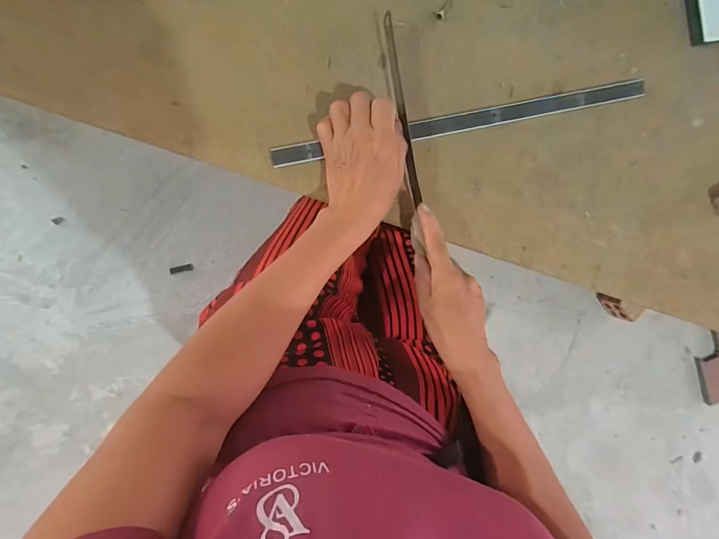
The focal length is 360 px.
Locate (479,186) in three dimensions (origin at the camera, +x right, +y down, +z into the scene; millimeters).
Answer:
(131, -90, 396)

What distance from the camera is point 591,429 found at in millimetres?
1112

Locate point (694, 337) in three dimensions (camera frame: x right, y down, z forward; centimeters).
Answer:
(102.6, 20.9, 111.4)

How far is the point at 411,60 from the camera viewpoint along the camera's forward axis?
0.38 metres

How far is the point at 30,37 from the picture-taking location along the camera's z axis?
12.69 inches

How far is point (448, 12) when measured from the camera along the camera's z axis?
0.37 meters

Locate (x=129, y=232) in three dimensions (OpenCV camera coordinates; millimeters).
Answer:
(-556, -91, 880)

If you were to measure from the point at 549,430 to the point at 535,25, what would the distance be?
1089mm

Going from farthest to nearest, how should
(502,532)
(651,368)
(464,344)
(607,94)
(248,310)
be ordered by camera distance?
(651,368) > (607,94) > (464,344) > (248,310) > (502,532)

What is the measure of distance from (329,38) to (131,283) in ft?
2.60

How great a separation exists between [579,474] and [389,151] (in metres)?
1.27

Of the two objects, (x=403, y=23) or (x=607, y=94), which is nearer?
(x=403, y=23)

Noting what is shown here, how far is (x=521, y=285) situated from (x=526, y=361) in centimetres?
22.2

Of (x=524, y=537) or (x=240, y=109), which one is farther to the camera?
(x=240, y=109)

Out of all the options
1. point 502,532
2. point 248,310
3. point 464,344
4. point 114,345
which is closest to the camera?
point 502,532

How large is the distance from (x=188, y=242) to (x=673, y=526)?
1745 mm

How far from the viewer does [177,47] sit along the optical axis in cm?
34.1

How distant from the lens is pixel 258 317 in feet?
0.93

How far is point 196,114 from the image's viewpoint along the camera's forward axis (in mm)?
348

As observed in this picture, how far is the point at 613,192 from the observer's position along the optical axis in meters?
0.42

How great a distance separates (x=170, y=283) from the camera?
89.1cm

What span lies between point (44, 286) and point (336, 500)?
1005 millimetres

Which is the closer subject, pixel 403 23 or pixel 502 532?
pixel 502 532
